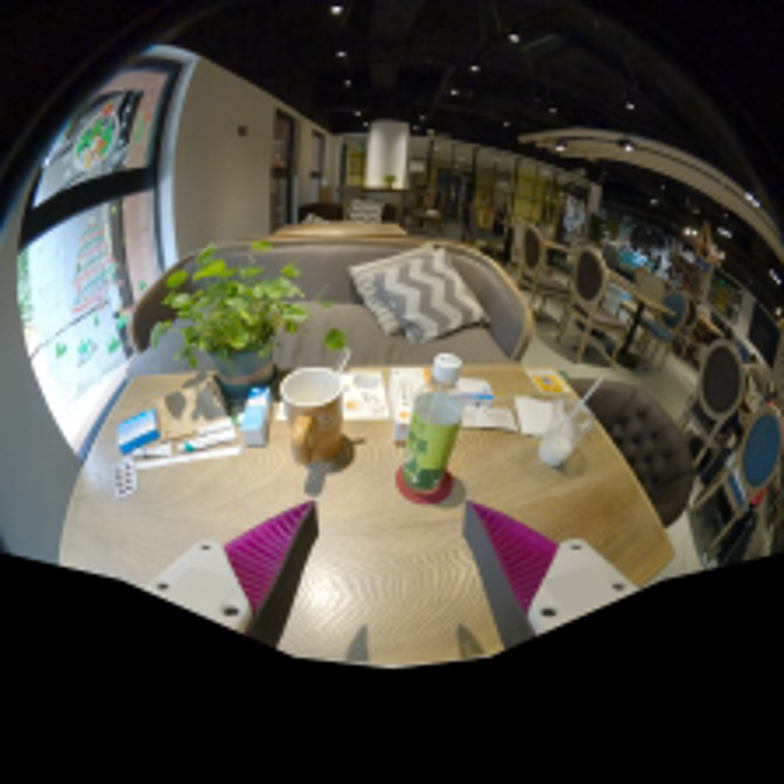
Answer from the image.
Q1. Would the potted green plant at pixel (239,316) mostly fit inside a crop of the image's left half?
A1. yes

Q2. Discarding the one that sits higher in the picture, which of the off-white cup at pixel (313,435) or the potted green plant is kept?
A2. the off-white cup

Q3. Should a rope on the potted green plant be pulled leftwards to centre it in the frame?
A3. no

